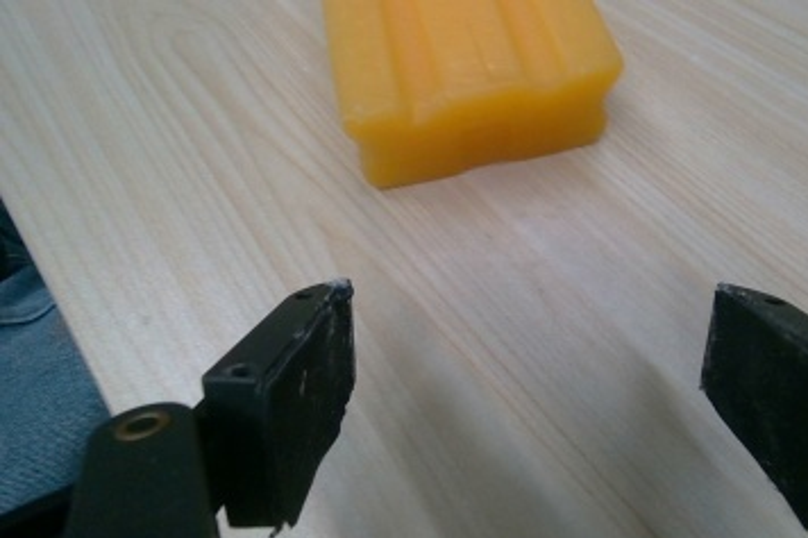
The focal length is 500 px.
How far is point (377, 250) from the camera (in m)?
0.14
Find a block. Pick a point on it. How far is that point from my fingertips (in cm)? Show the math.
Where the fingertips would meet: pixel (519, 300), depth ≈ 11.2 cm
Block: pixel (473, 78), depth ≈ 12.2 cm
Forward = object depth - fingertip depth = 12.2 - 11.2 = 1.0 cm
Right of the fingertips ≈ -1.1 cm
Down from the fingertips ≈ -5.5 cm
Total distance = √(forward² + right² + down²) = √(1.0² + (-1.1)² + (-5.5)²) = 5.7 cm
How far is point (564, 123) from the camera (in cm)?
13.6
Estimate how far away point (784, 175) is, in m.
0.14
